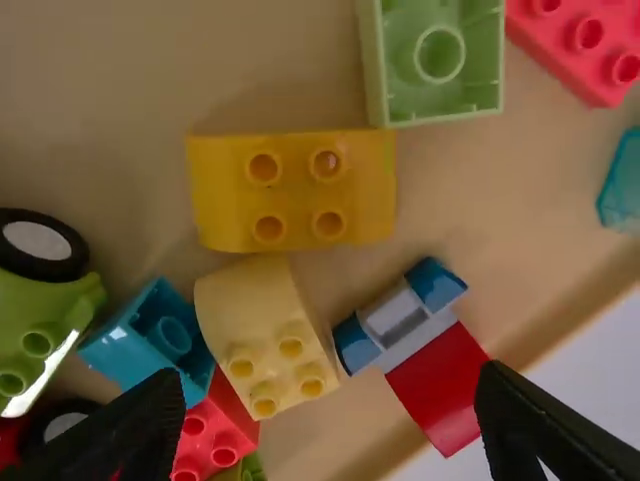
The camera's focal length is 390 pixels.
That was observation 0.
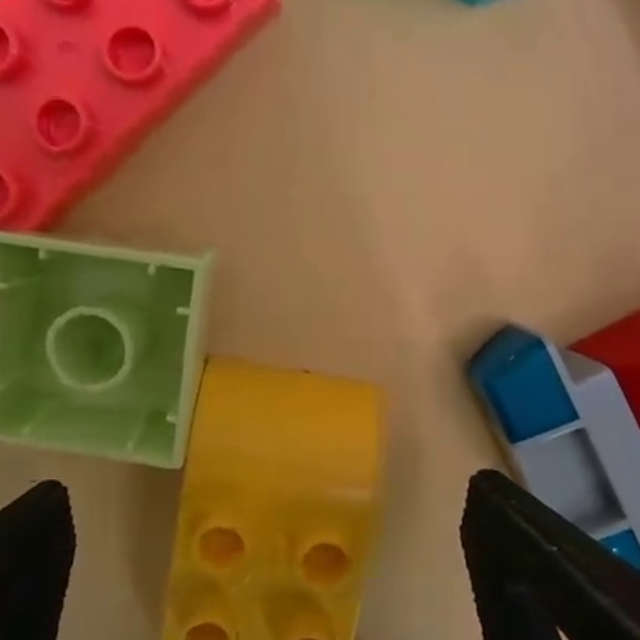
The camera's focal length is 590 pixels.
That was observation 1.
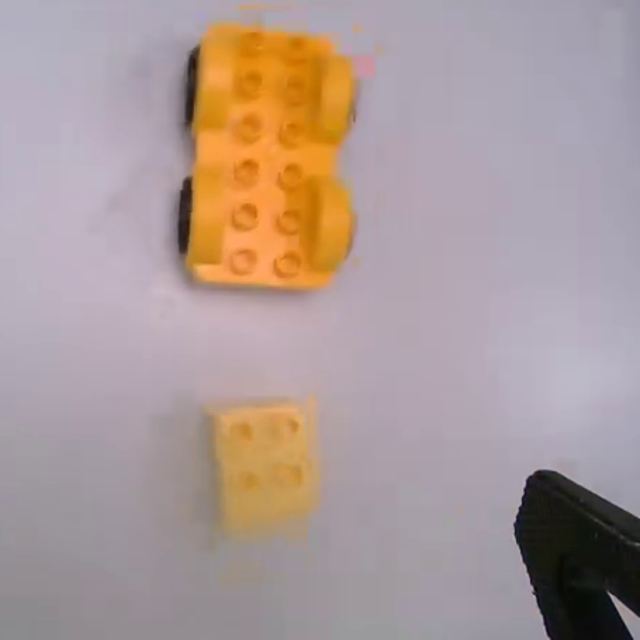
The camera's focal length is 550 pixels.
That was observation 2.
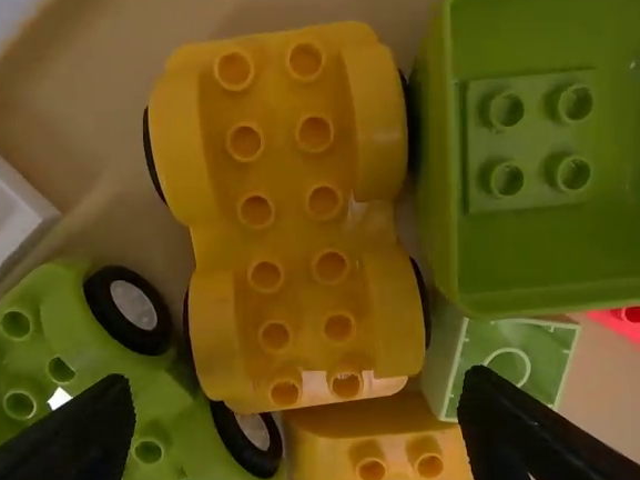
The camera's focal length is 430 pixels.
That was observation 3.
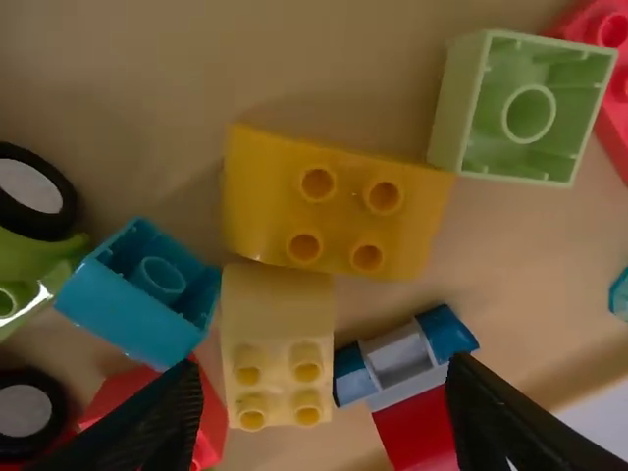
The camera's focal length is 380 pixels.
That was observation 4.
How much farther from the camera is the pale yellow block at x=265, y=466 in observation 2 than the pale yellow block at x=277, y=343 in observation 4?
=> 77 millimetres
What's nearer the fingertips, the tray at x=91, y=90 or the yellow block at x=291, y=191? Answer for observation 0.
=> The yellow block
